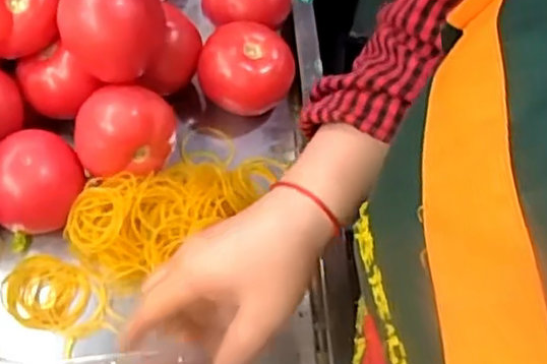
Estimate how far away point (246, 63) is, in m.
0.524
